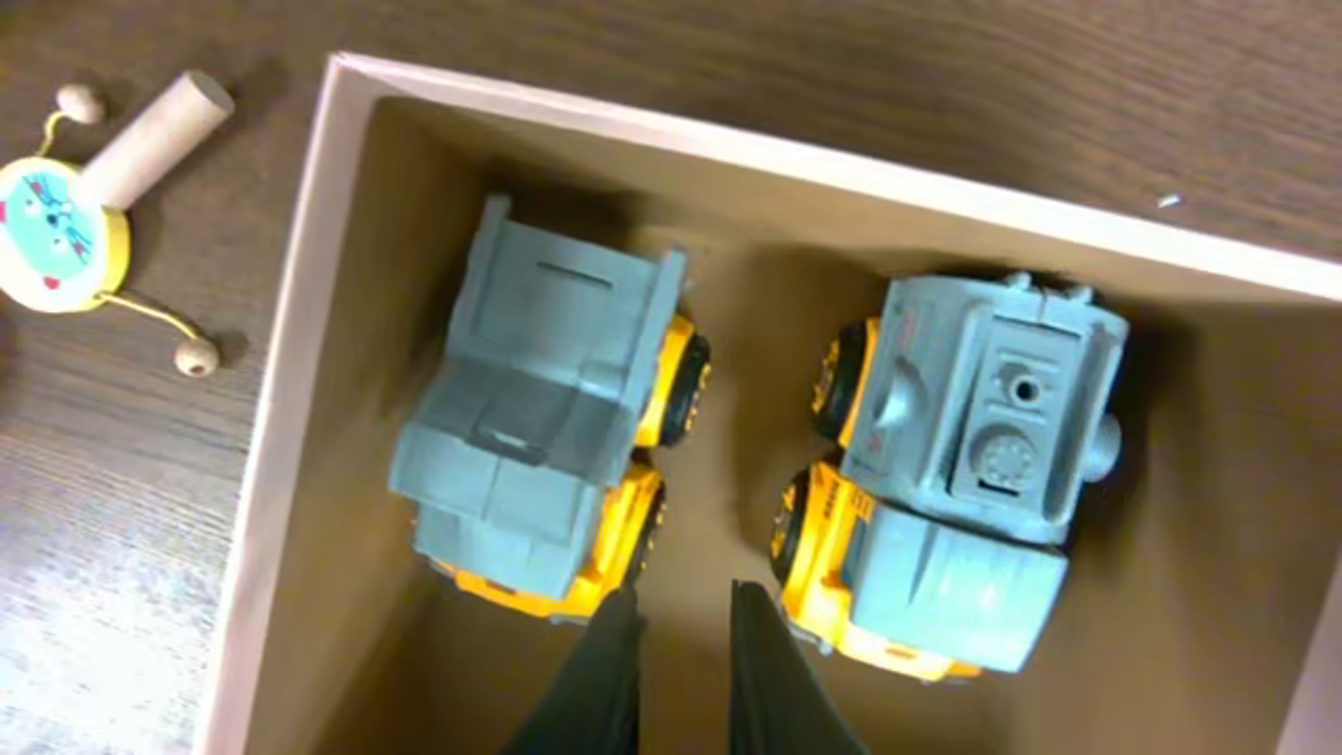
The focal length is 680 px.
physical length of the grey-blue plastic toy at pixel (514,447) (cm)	8
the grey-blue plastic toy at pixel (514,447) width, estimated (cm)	5
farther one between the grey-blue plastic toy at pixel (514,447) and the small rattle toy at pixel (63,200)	small rattle toy
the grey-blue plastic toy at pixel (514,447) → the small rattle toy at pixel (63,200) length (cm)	20
